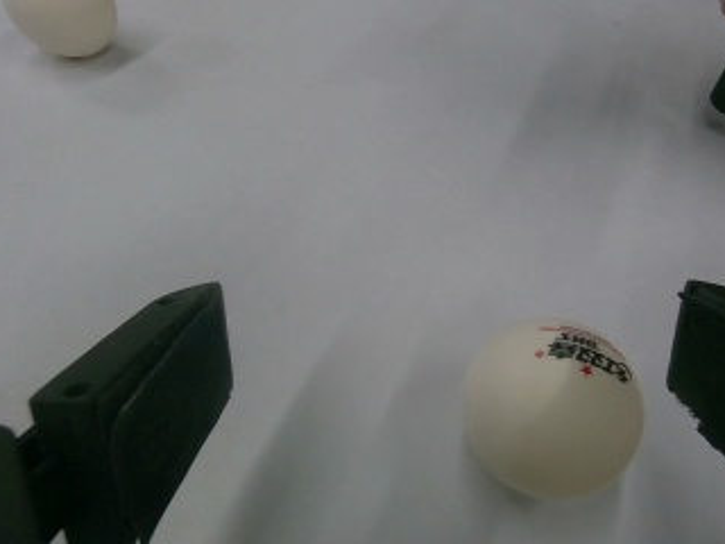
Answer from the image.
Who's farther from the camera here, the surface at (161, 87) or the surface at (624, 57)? It would be the surface at (624, 57).
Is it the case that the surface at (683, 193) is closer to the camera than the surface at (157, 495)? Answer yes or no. No
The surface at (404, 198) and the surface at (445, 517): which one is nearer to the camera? The surface at (445, 517) is closest.
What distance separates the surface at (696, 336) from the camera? Estimated at 7.2 centimetres.
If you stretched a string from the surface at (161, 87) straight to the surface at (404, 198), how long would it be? Roughly 12.1 centimetres in a straight line.
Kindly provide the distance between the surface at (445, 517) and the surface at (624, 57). Straight line: 26.7 centimetres.
